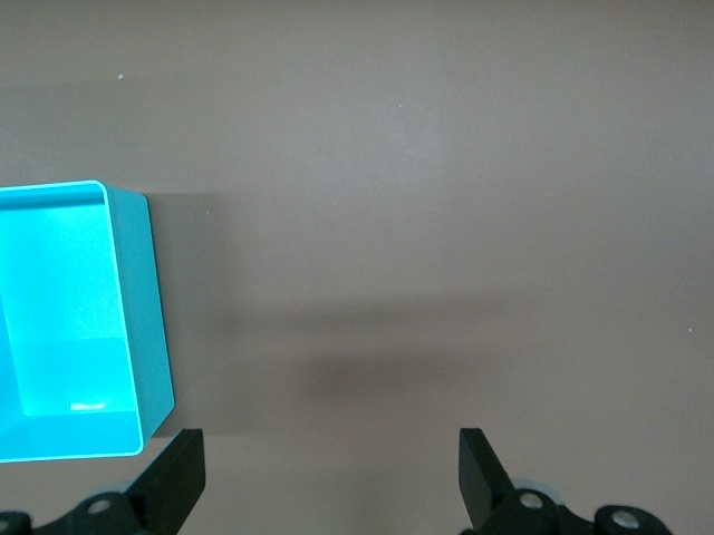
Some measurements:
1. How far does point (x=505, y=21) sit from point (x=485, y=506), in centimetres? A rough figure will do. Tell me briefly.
Close to 56 centimetres.
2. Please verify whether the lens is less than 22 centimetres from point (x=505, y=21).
no
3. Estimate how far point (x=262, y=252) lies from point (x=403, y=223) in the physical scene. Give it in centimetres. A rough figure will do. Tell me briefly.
Around 19 centimetres.
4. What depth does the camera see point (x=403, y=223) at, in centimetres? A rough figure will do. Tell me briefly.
The depth is 56 centimetres.
